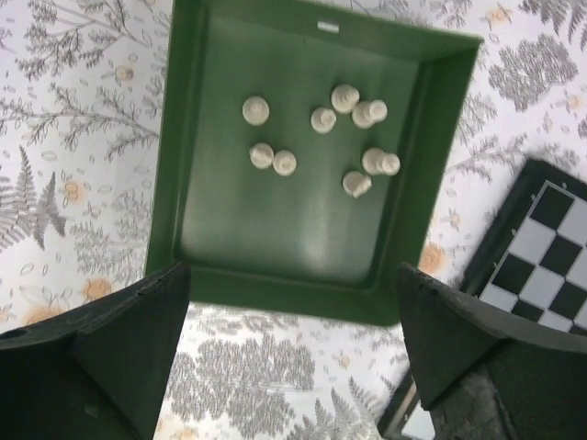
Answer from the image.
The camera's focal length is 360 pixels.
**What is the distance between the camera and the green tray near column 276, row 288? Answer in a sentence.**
The z-distance from the camera to the green tray near column 276, row 288 is 0.285 metres.

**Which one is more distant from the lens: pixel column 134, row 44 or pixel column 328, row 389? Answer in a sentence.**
Comparing pixel column 134, row 44 with pixel column 328, row 389, the object at greater depth is pixel column 328, row 389.

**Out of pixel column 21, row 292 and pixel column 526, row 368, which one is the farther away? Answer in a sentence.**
Of the pair pixel column 21, row 292 and pixel column 526, row 368, the one farther out is pixel column 21, row 292.

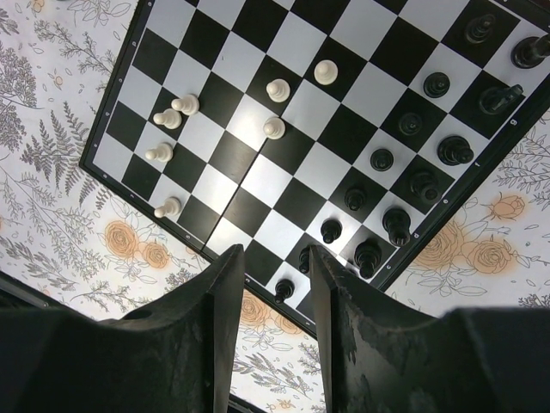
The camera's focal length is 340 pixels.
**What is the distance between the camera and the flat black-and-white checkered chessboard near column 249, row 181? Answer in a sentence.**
The z-distance from the camera to the flat black-and-white checkered chessboard near column 249, row 181 is 0.269 metres.

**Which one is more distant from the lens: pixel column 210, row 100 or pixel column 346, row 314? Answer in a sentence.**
Comparing pixel column 210, row 100 with pixel column 346, row 314, the object at greater depth is pixel column 210, row 100.

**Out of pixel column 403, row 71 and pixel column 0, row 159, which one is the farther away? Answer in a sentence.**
Of the pair pixel column 403, row 71 and pixel column 0, row 159, the one farther out is pixel column 0, row 159.

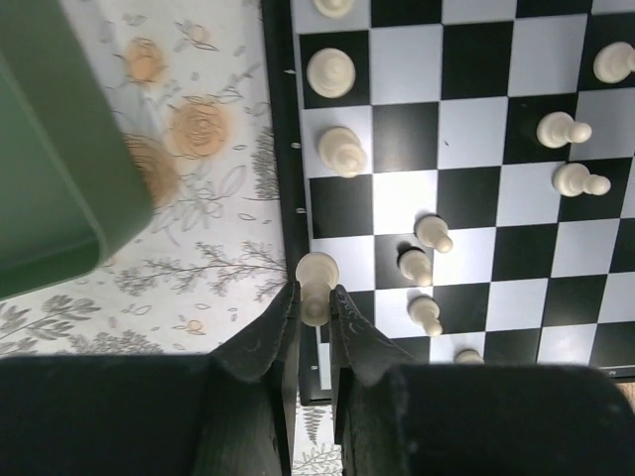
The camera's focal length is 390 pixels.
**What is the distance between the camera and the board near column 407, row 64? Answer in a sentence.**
The z-distance from the camera to the board near column 407, row 64 is 0.172 metres.

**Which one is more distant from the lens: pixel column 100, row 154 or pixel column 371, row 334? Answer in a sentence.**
Comparing pixel column 100, row 154 with pixel column 371, row 334, the object at greater depth is pixel column 100, row 154.

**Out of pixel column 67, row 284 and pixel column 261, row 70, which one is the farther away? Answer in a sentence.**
Of the pair pixel column 67, row 284 and pixel column 261, row 70, the one farther out is pixel column 67, row 284.

